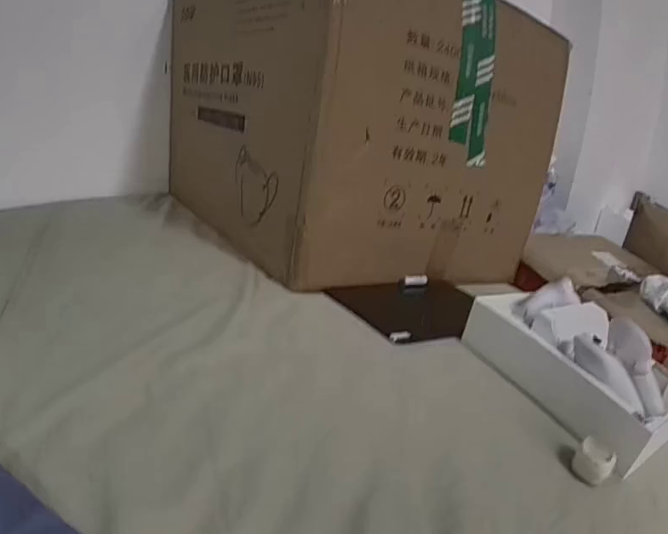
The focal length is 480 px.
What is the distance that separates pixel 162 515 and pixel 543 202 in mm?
1279

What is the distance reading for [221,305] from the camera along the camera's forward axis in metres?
0.586

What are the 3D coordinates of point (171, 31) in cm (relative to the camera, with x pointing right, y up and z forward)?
(-32.1, 55.5, 100.7)

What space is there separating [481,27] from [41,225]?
818mm

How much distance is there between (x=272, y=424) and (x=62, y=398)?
188 mm

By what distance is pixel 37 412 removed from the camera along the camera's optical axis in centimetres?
33.4

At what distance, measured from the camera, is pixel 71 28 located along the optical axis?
2.868 feet

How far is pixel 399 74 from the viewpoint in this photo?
2.109 feet

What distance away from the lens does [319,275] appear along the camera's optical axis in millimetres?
697

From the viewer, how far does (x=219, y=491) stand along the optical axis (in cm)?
31.0

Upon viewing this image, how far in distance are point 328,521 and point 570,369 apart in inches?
13.50

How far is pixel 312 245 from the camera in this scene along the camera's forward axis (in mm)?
672

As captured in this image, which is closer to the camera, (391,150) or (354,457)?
(354,457)

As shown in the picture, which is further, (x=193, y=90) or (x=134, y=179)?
(x=134, y=179)

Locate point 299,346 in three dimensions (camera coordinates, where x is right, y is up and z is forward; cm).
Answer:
(-3.7, -8.7, 53.2)

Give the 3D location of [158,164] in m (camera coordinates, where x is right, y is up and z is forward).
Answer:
(-0.395, 0.257, 1.095)

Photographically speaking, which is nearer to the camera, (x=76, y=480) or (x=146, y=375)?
(x=76, y=480)

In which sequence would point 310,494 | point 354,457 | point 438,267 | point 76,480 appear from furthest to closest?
point 438,267 > point 354,457 > point 310,494 > point 76,480

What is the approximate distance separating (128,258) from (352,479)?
49.4 cm

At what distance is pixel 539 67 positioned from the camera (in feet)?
2.601

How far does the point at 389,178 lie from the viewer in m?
0.697

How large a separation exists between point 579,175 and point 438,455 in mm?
1558

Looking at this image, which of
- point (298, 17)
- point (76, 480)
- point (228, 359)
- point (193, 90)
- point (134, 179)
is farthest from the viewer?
point (134, 179)
